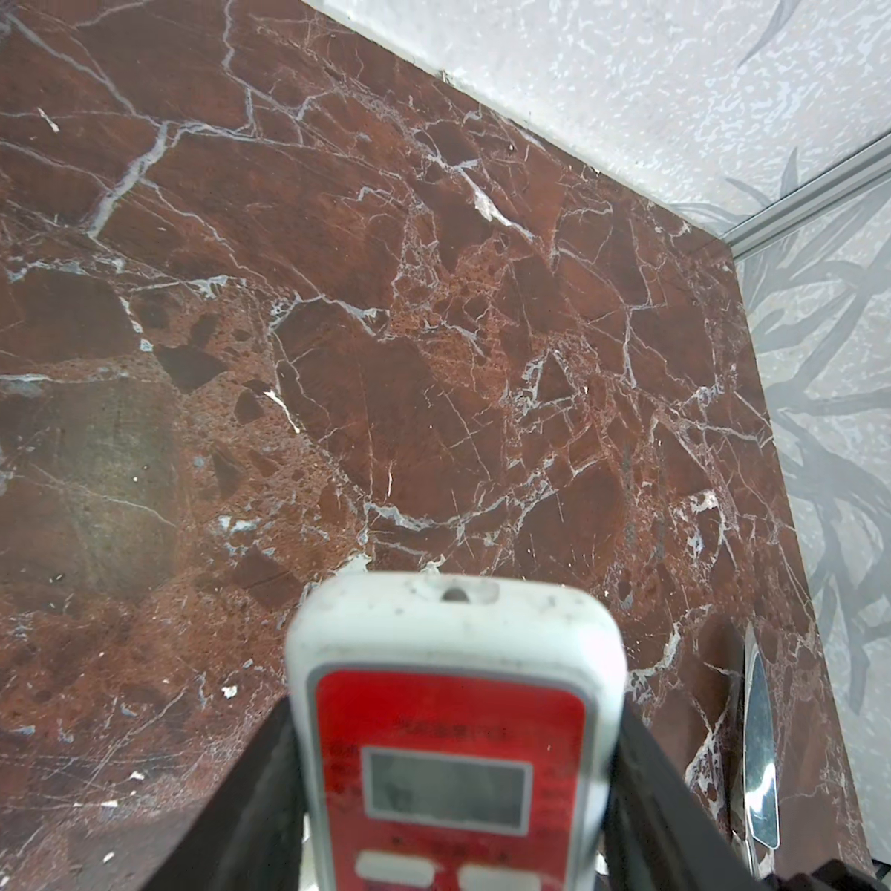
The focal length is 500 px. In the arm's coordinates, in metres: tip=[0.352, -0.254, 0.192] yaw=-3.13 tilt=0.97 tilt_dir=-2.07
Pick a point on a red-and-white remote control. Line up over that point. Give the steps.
Red-and-white remote control: at (457, 681)
Going straight down, the gripper lands at: (456, 733)
Gap right in the picture ≈ -0.015 m
Gap up in the picture ≈ 0.010 m
Picture right, in the arm's axes = (cos(yaw), sin(yaw)) = (cos(-3.13), sin(-3.13)) = (-1.000, -0.012)
Picture up, in the arm's axes = (-sin(yaw), cos(yaw)) = (0.012, -1.000)
Move = gap right × picture right + gap up × picture up = -0.015 × (-1.000, -0.012) + 0.010 × (0.012, -1.000) = (0.015, -0.010) m
Goal = tip + move = (0.352, -0.254) + (0.015, -0.010) = (0.367, -0.264) m
Length of the move = √(0.015² + (-0.010)²) = 0.018 m
Lined up before the move (within 0.02 m)? 0.018 < 0.02, so yes
